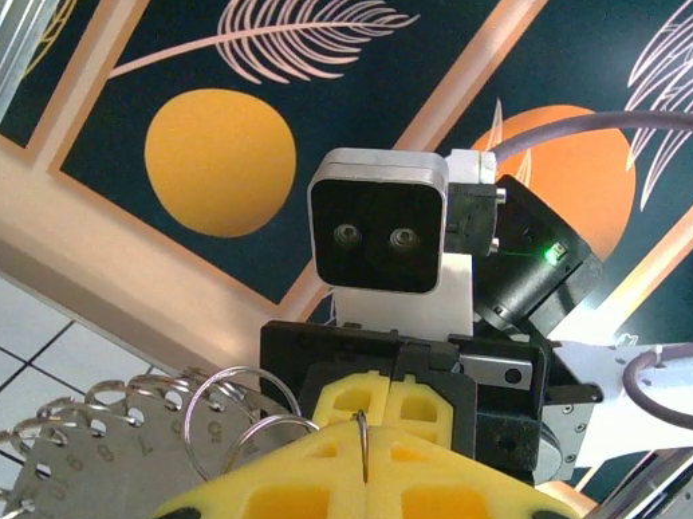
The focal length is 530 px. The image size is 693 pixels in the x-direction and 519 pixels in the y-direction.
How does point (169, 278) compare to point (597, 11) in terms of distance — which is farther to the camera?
point (169, 278)

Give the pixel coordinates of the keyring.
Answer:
(75, 478)

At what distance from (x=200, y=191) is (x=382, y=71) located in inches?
10.09

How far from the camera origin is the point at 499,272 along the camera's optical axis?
24.3 cm

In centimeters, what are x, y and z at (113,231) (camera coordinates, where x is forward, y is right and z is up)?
(65.4, -28.7, 3.5)

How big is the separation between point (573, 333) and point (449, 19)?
1.419 ft

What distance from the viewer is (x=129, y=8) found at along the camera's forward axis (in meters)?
0.571

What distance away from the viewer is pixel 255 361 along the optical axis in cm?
71.7

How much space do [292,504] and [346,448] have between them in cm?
1.2

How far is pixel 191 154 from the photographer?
0.626 meters

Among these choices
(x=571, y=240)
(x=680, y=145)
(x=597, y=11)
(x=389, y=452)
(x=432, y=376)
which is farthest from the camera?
(x=680, y=145)

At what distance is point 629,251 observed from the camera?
67.1 centimetres

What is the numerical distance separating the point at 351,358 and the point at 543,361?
0.069m

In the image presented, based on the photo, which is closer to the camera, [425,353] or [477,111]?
[425,353]

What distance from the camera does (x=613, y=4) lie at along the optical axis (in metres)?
0.571

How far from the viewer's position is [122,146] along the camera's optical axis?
621 millimetres

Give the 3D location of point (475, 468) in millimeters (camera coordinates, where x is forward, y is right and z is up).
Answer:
(74, 18, -29)

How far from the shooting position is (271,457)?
0.255ft
